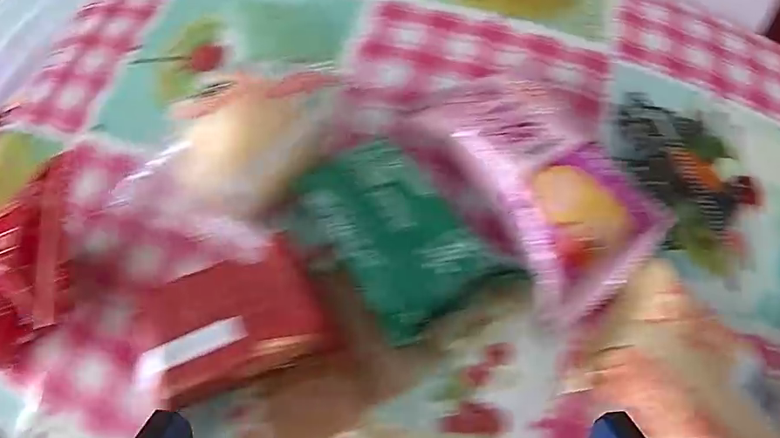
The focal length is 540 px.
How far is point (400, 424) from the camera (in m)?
0.183
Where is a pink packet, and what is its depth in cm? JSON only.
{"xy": [580, 221], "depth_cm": 18.0}
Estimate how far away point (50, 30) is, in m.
0.283
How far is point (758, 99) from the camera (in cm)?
23.1
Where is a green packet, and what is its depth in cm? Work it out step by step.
Position in the image: (367, 205)
Edges: (324, 161), (457, 307)
Apparent size = √((457 − 324)² + (307 − 161)²) = 197 px
Real size ≈ 7.4 cm
Depth = focal length × real size ÷ apparent size = 540 × 7.4 ÷ 197 = 20.3 cm
